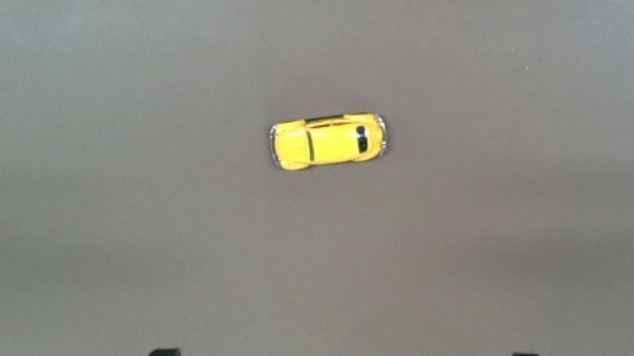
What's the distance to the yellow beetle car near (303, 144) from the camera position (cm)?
53.0
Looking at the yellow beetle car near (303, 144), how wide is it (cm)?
4.5
